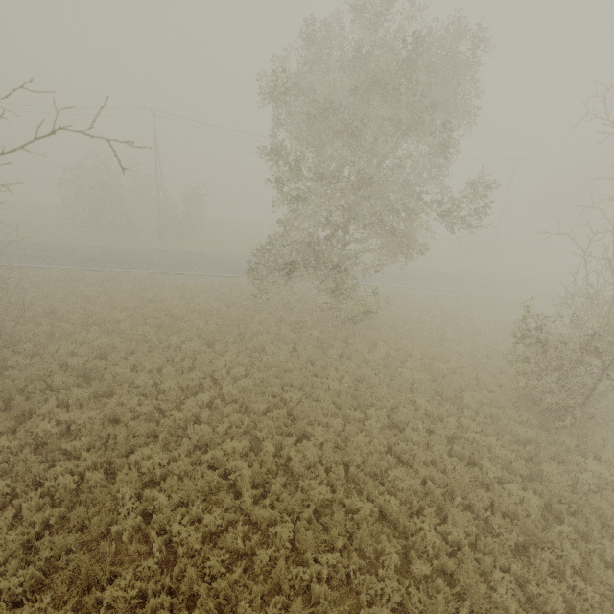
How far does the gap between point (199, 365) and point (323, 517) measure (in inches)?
282

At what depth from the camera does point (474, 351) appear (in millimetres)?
15344

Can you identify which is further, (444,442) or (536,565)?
(444,442)

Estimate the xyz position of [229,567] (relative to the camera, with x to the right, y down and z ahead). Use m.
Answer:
(-1.54, 5.19, 6.12)

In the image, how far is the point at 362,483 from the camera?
26.7 feet

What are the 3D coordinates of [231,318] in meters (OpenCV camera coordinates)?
(-3.78, 0.60, 15.39)

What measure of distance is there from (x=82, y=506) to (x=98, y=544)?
0.85 m

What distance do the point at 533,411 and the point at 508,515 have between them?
5.39 m

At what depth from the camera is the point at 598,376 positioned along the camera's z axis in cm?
962

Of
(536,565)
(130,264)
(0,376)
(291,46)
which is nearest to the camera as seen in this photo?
(536,565)

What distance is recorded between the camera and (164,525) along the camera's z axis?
656 cm

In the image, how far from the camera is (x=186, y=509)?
6.92m

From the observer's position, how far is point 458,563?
21.7 ft

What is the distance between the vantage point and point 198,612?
5.29 meters

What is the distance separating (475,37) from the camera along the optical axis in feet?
38.8

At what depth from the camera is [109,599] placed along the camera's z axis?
5.07 metres

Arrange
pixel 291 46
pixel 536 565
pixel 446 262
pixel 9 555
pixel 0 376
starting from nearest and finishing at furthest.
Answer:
pixel 9 555 → pixel 536 565 → pixel 0 376 → pixel 291 46 → pixel 446 262

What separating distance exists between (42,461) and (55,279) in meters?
14.5

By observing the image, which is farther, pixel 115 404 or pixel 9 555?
pixel 115 404

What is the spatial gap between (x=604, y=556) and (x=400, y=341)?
931cm

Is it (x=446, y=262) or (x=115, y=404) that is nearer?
(x=115, y=404)

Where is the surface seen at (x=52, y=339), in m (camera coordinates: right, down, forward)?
(-10.42, 1.32, 12.56)
